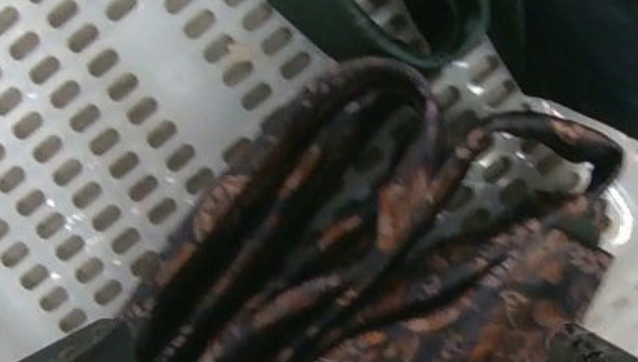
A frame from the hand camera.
What's the camera depth reading for the spot at pixel (598,236)?
Answer:
Somewhere near 0.218 meters.
how far away is the spot at pixel (4,249) from the spot at pixel (219,84)
Answer:
Approximately 0.089 meters.
Quick one: how much further out is the spot at pixel (4,249) than the spot at pixel (483,282)?
Answer:
Around 0.032 meters, I think.
From the viewpoint of this shot, is the spot at pixel (442,317) under 0.1 meters away?
Answer:
no
How far from the camera would you say the spot at pixel (387,169) is?
Answer:
It's about 0.218 meters away.
Depth of the spot at pixel (219,84) from the viewer?
Answer:
0.236 meters or so.
Say the depth of the spot at pixel (442,132).
Answer:
0.207 meters.
